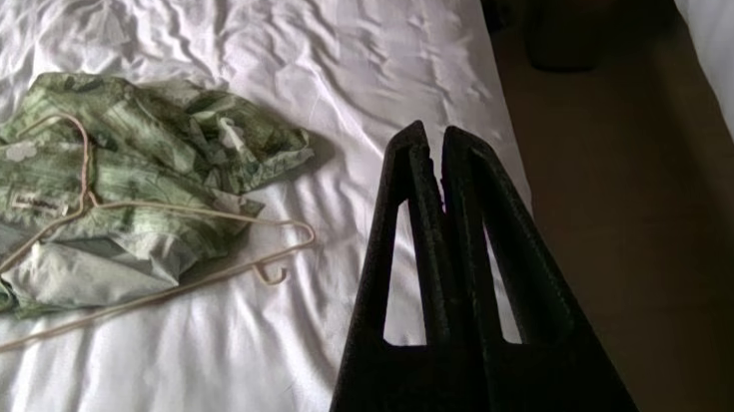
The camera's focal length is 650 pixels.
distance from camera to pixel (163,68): 0.817 m
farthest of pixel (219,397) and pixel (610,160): pixel (610,160)
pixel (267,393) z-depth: 0.581 m
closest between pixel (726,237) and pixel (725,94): pixel (725,94)
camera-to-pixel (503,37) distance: 1.724 m
